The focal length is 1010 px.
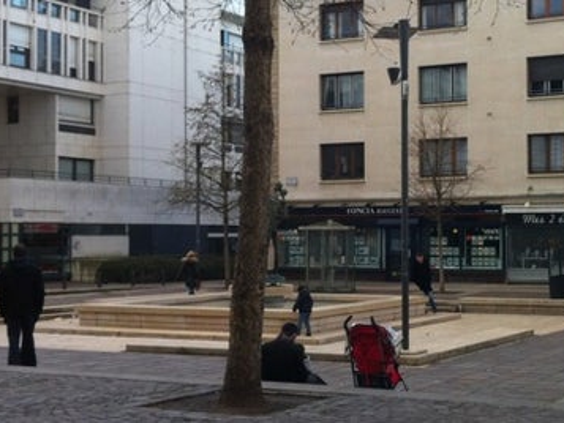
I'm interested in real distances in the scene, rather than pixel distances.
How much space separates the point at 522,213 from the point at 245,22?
2879cm

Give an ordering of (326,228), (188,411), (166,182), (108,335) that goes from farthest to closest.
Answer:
(166,182)
(326,228)
(108,335)
(188,411)

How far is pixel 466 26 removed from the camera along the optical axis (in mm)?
38087

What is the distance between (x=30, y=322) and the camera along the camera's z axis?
500 inches

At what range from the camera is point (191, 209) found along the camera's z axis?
56095 millimetres

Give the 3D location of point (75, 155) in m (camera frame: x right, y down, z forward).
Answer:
(-10.89, -2.97, 54.83)

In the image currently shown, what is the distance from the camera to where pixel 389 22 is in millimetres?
39621

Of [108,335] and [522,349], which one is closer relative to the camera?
[522,349]

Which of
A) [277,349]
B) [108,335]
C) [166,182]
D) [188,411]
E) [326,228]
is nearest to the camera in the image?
[188,411]

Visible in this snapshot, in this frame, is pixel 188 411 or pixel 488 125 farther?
pixel 488 125

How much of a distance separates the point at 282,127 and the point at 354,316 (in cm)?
2458

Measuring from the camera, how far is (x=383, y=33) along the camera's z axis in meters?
12.1

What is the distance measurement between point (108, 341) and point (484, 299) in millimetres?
10432

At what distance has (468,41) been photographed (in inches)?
1498

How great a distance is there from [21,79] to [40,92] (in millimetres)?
2169

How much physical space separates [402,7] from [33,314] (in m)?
29.4

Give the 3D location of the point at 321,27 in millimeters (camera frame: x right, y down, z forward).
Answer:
(1586, -7385, 40603)

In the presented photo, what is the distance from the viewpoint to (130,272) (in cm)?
4416

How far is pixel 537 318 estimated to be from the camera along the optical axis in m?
22.4

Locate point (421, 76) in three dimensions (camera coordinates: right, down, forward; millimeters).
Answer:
(5411, -5274, 39127)

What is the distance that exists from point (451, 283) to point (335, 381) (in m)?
26.6

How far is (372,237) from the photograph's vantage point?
3991 centimetres
